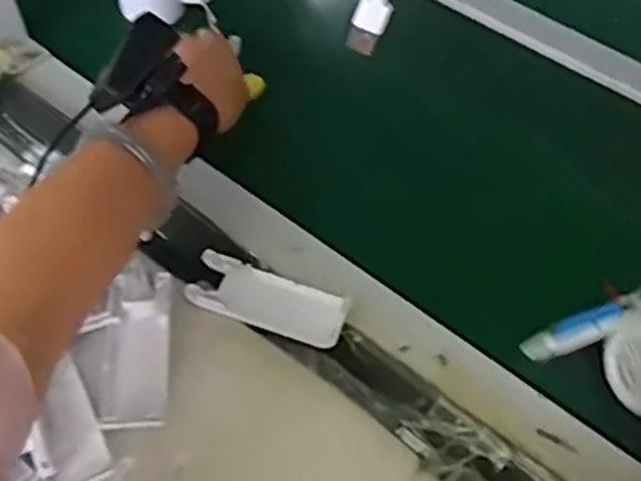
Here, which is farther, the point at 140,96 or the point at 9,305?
the point at 140,96

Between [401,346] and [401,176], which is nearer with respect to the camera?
[401,346]

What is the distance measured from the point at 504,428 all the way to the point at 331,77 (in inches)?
15.28

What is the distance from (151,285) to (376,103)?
1.135 feet

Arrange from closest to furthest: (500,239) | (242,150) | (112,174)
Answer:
(112,174) → (242,150) → (500,239)

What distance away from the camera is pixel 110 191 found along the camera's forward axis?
0.391 meters

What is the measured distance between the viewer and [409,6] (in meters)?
0.707

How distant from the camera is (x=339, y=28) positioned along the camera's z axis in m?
0.702

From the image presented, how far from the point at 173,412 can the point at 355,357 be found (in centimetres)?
12.5

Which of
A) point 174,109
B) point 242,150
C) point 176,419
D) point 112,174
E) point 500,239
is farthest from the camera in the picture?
point 500,239

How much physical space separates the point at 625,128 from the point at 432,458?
0.488m

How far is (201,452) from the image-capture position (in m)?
0.430

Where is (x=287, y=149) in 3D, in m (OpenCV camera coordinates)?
(-0.032, -0.089, 0.729)

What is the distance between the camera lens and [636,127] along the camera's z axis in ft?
2.536

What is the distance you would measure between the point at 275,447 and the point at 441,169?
426mm

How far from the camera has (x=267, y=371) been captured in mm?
465

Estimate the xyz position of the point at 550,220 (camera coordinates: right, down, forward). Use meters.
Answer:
(0.255, -0.022, 0.813)

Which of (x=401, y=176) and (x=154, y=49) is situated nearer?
(x=154, y=49)

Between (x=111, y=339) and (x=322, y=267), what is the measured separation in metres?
0.150

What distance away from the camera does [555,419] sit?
1.519ft

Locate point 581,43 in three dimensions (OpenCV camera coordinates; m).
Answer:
(0.265, -0.201, 0.744)

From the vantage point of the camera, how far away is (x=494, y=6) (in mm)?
726

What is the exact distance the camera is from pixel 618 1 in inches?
29.03
